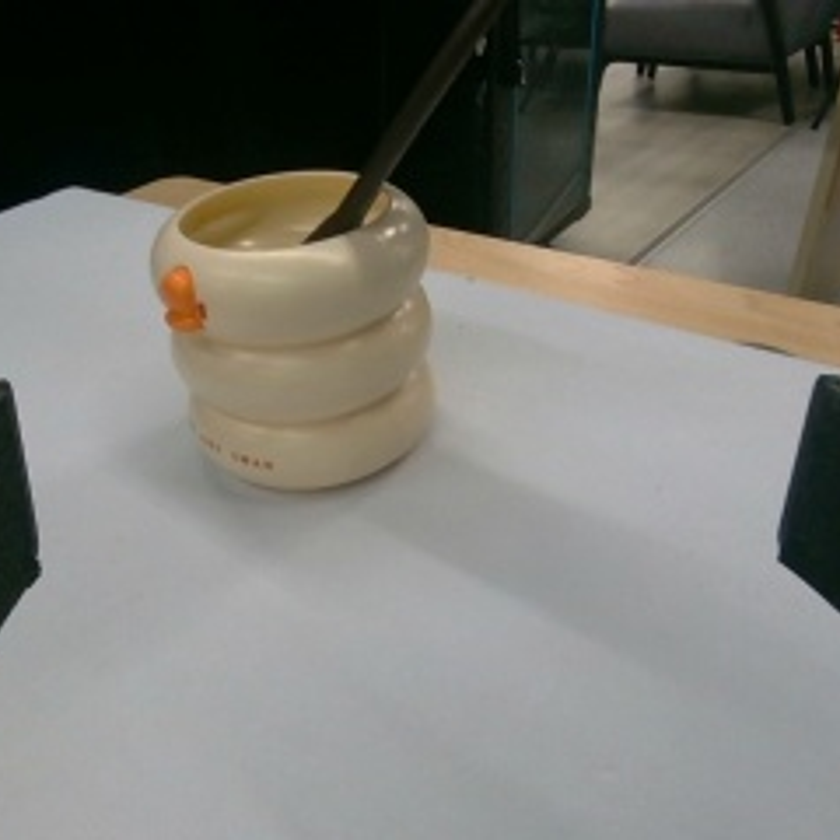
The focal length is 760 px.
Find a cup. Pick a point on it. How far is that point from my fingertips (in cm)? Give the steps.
Where the fingertips would meet: at (412, 463), depth ~ 11.2 cm
Cup: at (299, 316), depth ~ 25.0 cm
Ahead = object depth - fingertip depth = 25.0 - 11.2 = 13.8 cm
Right of the fingertips ~ -2.6 cm
Down from the fingertips ~ -4.0 cm
Total distance = sqrt(ahead**2 + right**2 + down**2) = sqrt(13.8**2 + (-2.6)**2 + (-4.0)**2) = 14.6 cm
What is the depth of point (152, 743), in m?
0.217
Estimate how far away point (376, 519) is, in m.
0.284
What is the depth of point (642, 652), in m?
0.226
